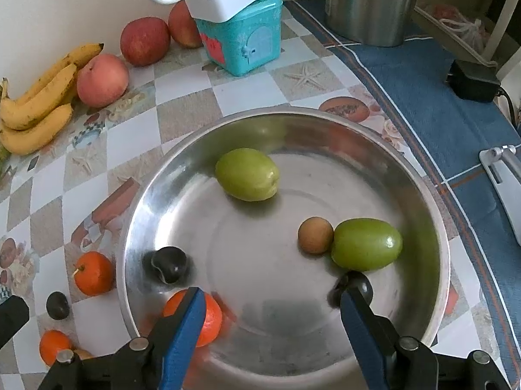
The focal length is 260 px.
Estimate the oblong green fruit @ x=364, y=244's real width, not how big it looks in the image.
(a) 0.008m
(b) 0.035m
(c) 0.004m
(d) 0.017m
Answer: b
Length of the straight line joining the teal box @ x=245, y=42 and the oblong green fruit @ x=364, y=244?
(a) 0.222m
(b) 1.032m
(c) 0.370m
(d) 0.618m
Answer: a
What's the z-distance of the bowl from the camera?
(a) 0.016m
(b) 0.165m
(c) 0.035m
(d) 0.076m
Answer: b
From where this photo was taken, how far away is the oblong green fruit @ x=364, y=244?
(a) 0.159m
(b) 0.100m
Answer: a
